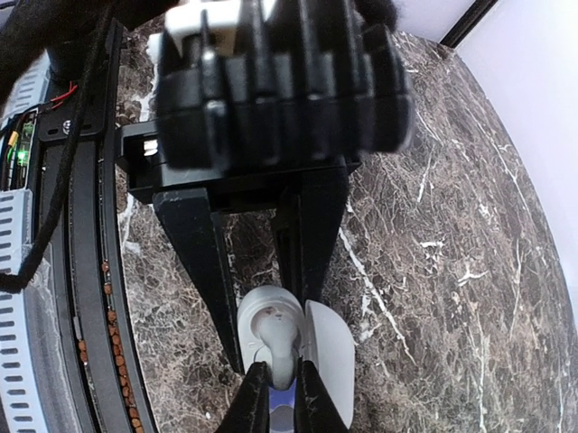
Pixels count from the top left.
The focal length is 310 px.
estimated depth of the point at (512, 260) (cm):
37.5
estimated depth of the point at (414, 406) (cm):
24.9
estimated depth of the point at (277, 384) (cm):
9.1
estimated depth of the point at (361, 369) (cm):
24.9
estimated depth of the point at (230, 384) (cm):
21.4
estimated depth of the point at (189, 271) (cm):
10.5
